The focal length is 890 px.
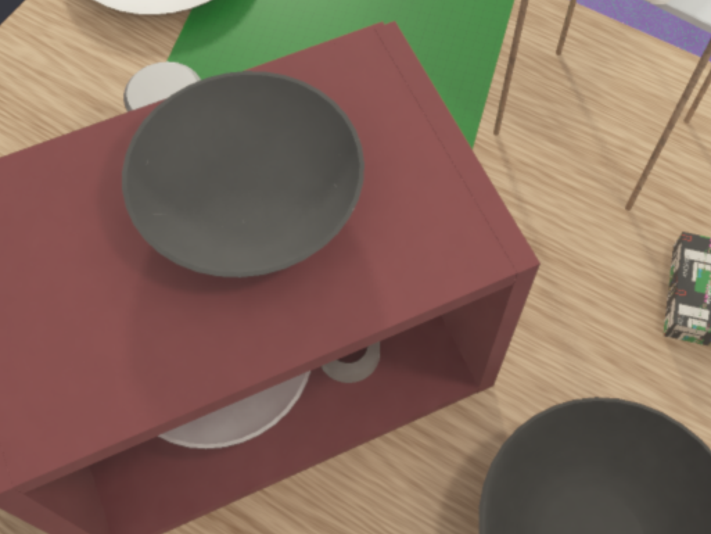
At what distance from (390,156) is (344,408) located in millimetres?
242

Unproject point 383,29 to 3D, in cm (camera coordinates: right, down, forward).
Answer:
(1.9, -16.5, 62.3)

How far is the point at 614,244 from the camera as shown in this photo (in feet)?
2.651

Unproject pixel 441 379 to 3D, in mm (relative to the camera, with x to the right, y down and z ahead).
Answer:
(71, 93, 738)

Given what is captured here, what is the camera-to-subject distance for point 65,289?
0.540 m

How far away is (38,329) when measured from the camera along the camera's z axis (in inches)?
20.82

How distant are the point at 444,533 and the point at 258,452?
0.160m

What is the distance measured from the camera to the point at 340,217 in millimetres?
533

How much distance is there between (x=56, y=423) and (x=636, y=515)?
17.64 inches

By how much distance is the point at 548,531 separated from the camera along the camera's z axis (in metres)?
0.694

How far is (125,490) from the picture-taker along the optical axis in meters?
0.702

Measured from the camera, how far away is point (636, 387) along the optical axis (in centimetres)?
74.8

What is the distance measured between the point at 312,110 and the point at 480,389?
0.293 m

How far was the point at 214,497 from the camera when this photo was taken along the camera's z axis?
2.292 ft

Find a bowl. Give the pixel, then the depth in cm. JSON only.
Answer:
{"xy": [243, 174], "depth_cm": 56.9}
